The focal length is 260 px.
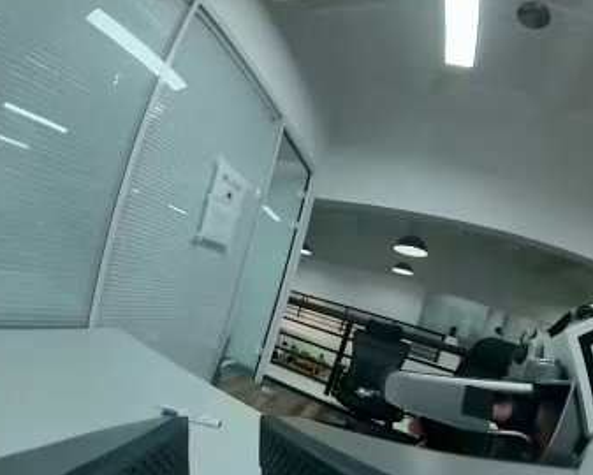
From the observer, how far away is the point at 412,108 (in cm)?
304.4

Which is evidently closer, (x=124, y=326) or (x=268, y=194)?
(x=124, y=326)

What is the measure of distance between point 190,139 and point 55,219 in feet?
2.554

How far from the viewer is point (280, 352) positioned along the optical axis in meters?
3.474

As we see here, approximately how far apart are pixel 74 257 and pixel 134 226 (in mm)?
304

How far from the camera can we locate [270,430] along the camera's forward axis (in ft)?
0.288

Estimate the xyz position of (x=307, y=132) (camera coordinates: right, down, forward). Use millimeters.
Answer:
(124, -1009, 2615)

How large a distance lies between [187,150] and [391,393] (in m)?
1.371

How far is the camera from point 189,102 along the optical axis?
4.039ft

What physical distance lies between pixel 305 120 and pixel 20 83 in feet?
7.530

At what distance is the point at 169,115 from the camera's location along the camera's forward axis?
3.698 feet

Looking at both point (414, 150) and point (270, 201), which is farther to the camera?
point (414, 150)

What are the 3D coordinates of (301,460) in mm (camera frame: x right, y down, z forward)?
(6, 72, 71)

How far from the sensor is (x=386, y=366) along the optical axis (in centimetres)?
220.1

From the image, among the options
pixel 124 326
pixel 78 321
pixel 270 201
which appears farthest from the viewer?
pixel 270 201

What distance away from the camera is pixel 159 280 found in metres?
1.194

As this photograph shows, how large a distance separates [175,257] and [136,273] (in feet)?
0.832

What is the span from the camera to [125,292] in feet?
3.289

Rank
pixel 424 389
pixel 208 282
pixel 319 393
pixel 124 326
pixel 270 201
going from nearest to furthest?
1. pixel 424 389
2. pixel 124 326
3. pixel 208 282
4. pixel 270 201
5. pixel 319 393

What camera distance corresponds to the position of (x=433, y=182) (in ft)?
9.149

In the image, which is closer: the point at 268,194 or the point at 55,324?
the point at 55,324

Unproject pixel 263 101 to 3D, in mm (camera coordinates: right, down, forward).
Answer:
(-204, -990, 1885)

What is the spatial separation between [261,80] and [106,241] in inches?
58.42
